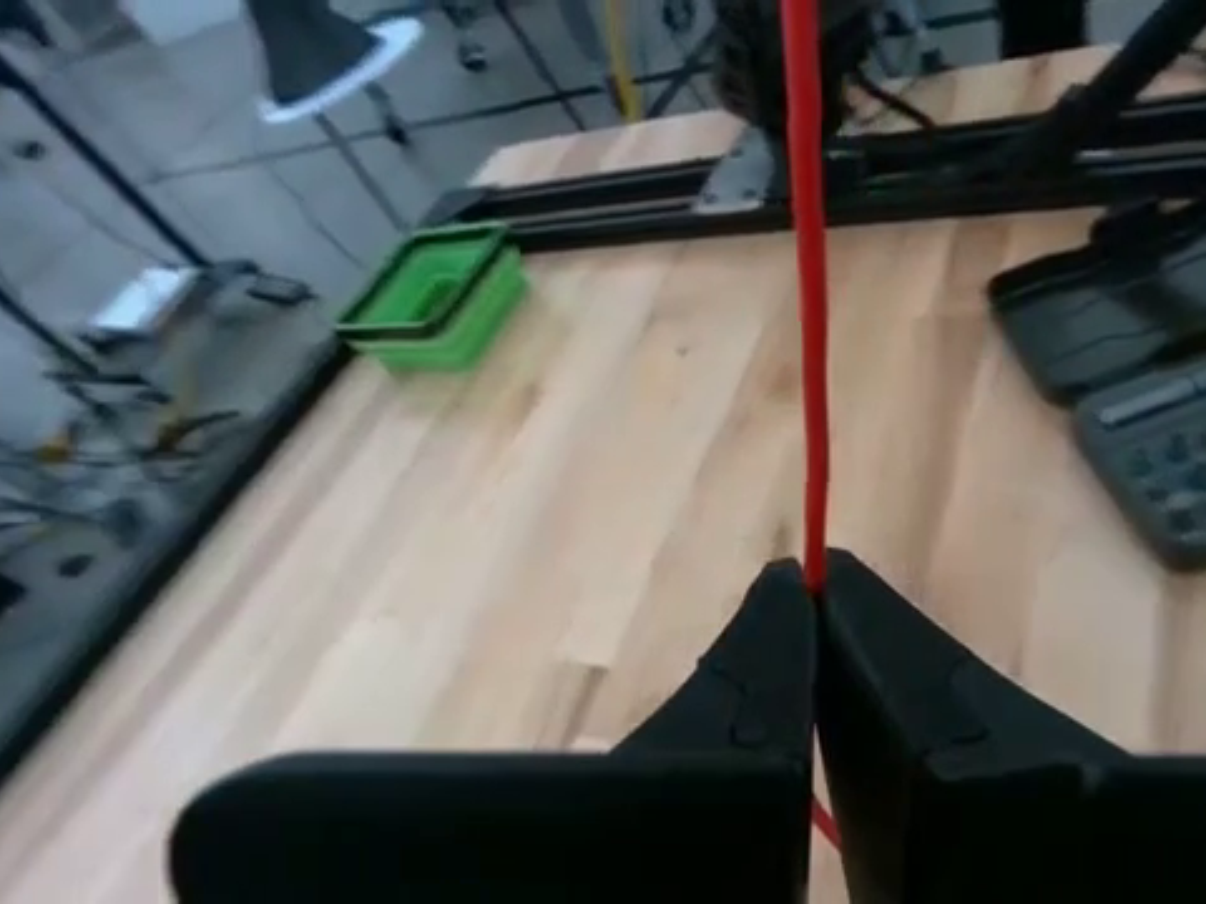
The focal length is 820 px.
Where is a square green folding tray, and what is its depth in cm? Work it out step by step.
Position in the image: (438, 340)
Edges: (388, 366), (502, 226)
Apparent span = √((502 - 388)² + (366 - 226)²) = 181 px
Actual span ≈ 13.6 cm
Distance from the camera = focal length × actual span / apparent span = 820 × 13.6 / 181 = 61.6 cm
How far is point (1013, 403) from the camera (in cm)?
39.3
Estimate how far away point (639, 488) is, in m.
0.449
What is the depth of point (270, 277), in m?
2.850
